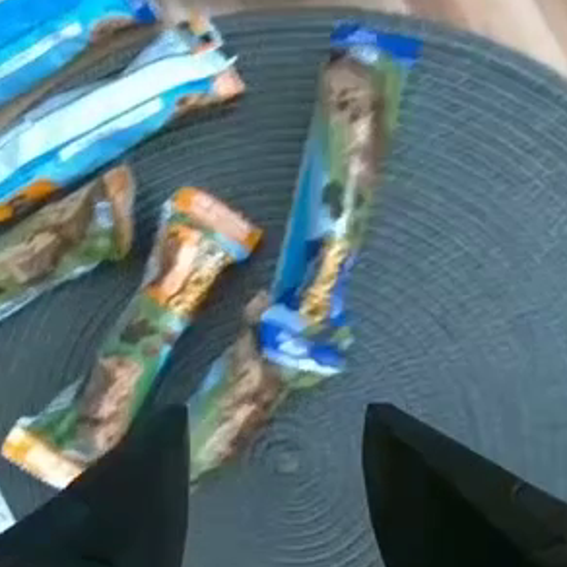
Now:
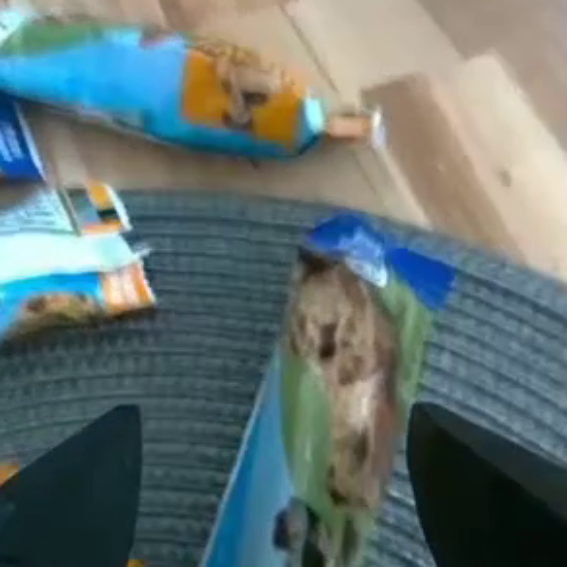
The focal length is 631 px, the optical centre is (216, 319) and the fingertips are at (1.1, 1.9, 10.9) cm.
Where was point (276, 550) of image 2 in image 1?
[323, 206]
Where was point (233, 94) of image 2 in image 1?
out of view
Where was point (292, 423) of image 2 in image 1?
[326, 146]
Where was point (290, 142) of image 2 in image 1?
out of view
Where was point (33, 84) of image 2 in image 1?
out of view
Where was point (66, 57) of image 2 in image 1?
out of view
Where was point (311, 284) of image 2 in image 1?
[332, 69]
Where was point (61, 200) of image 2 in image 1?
[177, 33]
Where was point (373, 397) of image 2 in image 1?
[369, 125]
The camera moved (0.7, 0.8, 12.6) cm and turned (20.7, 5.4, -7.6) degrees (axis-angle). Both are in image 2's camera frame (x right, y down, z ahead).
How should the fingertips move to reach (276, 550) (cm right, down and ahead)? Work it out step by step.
Match in image 1: (323, 206)
Lens distortion: small
With the camera's turn undone = (323, 206) rotated by (-20.7, -5.4, 7.6) degrees = (261, 447)
Shift in y = 447 - 550 = -103 px
Pixels from centre = 447 - 319 = 128 px
Depth = (focal length * move down - pixels from centre * move ahead) / shift = (631 * 0.8 - 128 * 12.6) / (-103) = (504.8 - 1612.8) / (-103) = -1108 / (-103) = 10.8 cm
Right of the camera = (x - centre x) * depth / focal length = (276 - 216) * 10.8 / 631 = 1.0 cm
Down from the camera = (y - centre y) * depth / focal length = (550 - 319) * 10.8 / 631 = 4.0 cm
From the fingertips = (right, down, depth) - fingertips = (1.0, 4.0, 10.8) - (1.1, 1.9, 10.9) = (-0.1, 2.1, -0.1) cm
Would the fingertips close on that exact spot? no
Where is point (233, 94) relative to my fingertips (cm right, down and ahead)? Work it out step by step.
Match in image 1: out of view, so can't triangulate
Estimated depth ~ 15.1 cm
Right of the camera = (x - centre x) * depth / focal length = (233 - 216) * 15.1 / 631 = 0.4 cm
Down from the camera = (y - centre y) * depth / focal length = (94 - 319) * 15.1 / 631 = -5.4 cm
From the fingertips = (right, down, depth) - fingertips = (0.4, -5.4, 15.1) - (1.1, 1.9, 10.9) = (-0.7, -7.3, 4.2) cm
Would the fingertips close on that exact spot? no
